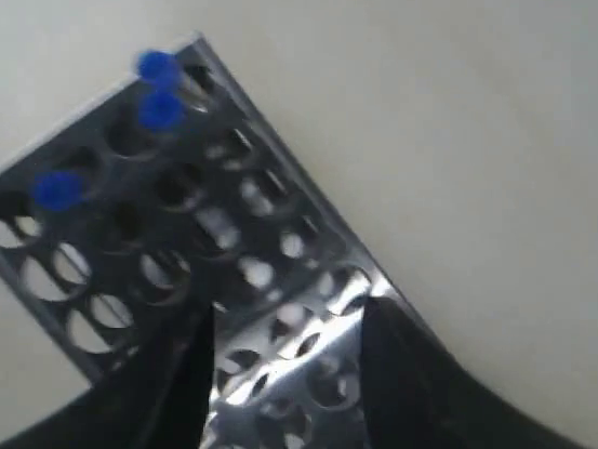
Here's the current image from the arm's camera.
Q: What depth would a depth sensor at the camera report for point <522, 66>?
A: 30.9 centimeters
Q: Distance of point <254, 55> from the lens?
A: 28.4 centimeters
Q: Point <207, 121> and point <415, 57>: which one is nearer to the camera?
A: point <207, 121>
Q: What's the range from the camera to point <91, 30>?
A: 27.0 centimeters
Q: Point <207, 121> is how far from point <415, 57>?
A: 15.3 centimeters
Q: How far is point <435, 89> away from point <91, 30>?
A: 18.8 centimeters
